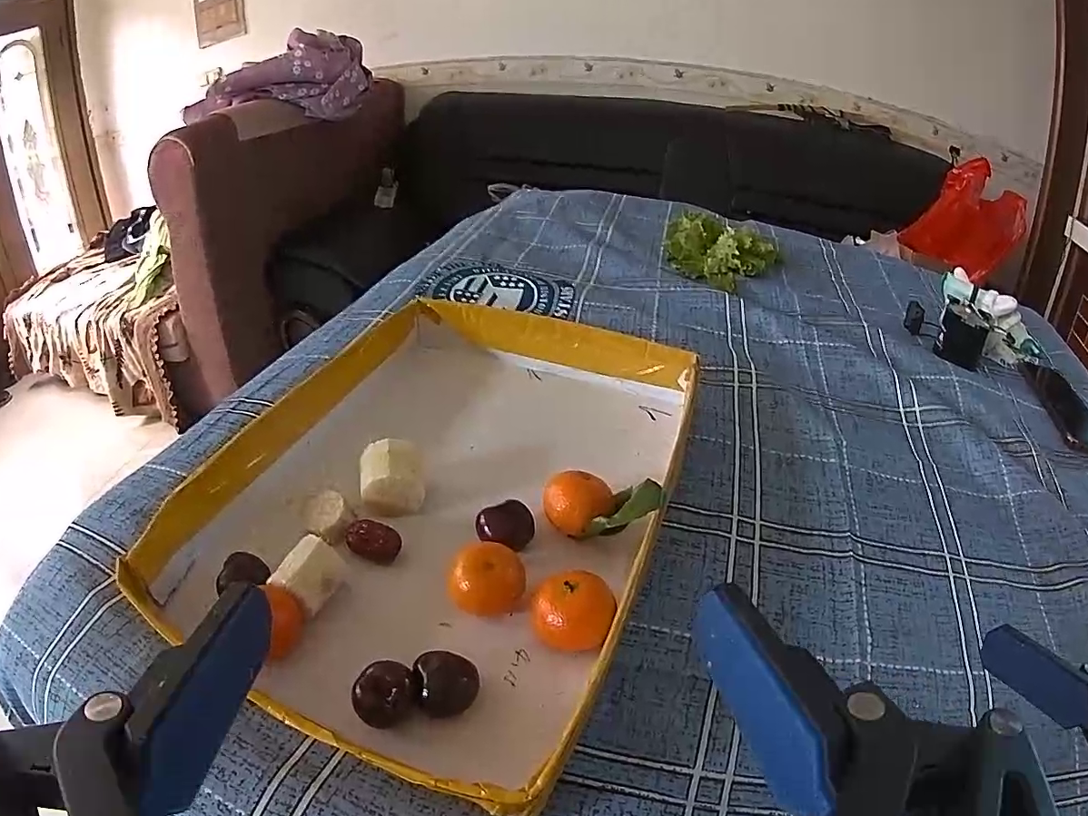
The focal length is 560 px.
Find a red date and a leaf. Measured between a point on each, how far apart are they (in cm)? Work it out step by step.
Red date: at (372, 540), depth ≈ 28.0 cm
Leaf: at (628, 506), depth ≈ 26.0 cm
Gap in the image plane ≈ 12.8 cm
Depth gap = 28.0 - 26.0 = 2.0 cm
Distance = √(gap in the image plane² + depth gap²) = √(12.8² + 2.0²) = 13.0 cm
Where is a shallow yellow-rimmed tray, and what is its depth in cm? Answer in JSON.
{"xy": [561, 340], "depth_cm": 41.2}
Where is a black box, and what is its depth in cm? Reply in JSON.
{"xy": [961, 333], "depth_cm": 40.4}
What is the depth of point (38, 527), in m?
1.291
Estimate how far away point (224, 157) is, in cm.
114.7
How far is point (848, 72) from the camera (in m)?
1.202
